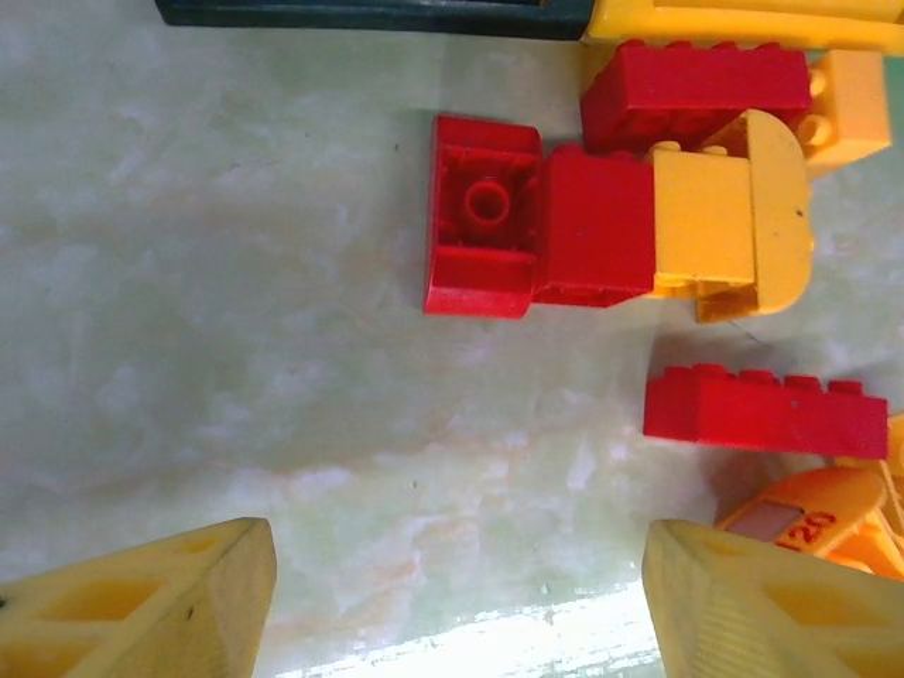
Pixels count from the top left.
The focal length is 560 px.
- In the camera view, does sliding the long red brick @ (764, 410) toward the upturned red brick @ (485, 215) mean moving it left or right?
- Left
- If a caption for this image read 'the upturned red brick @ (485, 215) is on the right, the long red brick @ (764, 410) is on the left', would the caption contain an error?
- Yes
